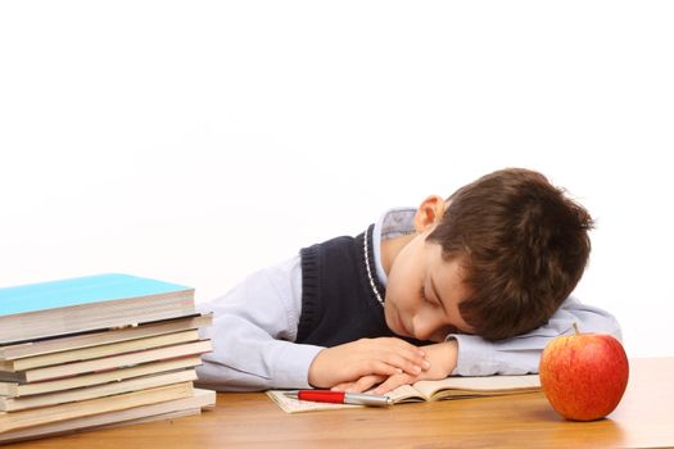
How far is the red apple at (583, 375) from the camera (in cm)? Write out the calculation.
Endpoints: (538, 374), (629, 374)
Real span: about 8.2 cm
Span in pixels = 629 - 538 = 91 px
Focal length: about 1630 px
Depth = focal length * real span / span in pixels = 1630 * 8.2 / 91 = 146.9 cm
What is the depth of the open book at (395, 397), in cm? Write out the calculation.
Endpoints: (275, 402), (540, 383)
Real span: about 26.2 cm
Span in pixels = sqrt((540 - 275)^2 + (402 - 383)^2) = 266 px
Depth = focal length * real span / span in pixels = 1630 * 26.2 / 266 = 160.5 cm
